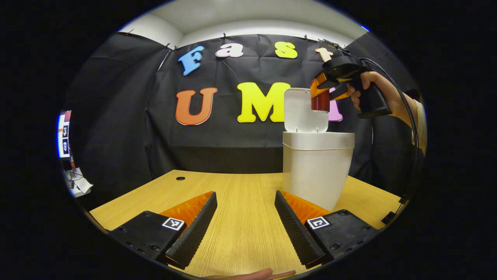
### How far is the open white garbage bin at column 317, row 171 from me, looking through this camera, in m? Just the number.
0.255

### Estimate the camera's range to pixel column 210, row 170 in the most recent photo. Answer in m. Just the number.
0.705

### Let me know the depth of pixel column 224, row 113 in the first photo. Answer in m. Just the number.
0.714

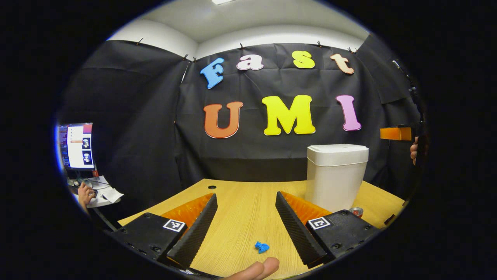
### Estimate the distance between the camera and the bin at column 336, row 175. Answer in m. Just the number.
0.261

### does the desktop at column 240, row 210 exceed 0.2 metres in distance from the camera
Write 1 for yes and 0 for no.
1

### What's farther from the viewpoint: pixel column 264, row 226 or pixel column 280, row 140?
pixel column 280, row 140

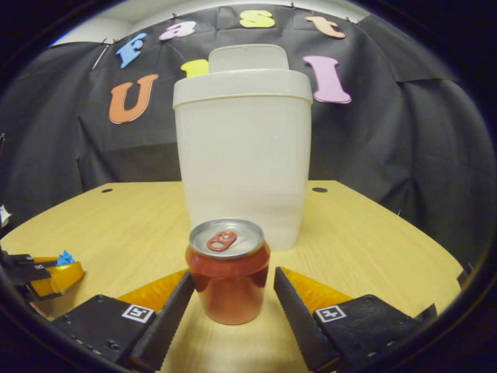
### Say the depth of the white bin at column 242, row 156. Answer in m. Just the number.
0.221

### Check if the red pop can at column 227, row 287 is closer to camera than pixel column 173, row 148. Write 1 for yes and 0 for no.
1

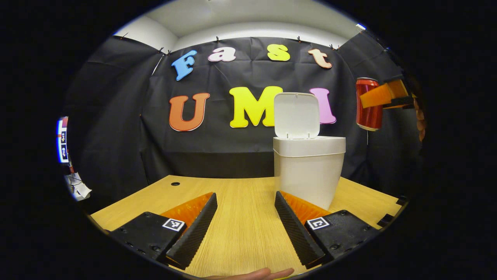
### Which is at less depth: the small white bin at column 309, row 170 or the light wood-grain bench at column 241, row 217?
small white bin

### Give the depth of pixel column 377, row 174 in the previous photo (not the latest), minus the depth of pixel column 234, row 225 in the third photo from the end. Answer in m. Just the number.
0.316

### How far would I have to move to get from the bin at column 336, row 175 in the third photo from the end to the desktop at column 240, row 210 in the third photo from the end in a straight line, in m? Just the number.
0.362

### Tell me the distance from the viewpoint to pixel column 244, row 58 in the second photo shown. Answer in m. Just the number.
0.804

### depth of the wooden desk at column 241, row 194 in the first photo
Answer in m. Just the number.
0.453

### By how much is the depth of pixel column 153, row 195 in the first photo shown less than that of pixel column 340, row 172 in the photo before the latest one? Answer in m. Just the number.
0.319

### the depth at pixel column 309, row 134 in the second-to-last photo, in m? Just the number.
0.219

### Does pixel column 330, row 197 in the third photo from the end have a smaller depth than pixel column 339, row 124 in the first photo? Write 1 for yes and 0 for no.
1

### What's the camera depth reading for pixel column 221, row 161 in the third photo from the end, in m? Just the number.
0.773

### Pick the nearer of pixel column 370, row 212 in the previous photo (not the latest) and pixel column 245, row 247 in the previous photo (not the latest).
pixel column 245, row 247 in the previous photo (not the latest)

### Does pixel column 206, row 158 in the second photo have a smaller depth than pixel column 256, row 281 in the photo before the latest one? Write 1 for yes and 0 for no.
0

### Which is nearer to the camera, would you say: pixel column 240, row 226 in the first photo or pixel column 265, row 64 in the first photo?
pixel column 240, row 226 in the first photo

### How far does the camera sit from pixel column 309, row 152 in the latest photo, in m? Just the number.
0.250

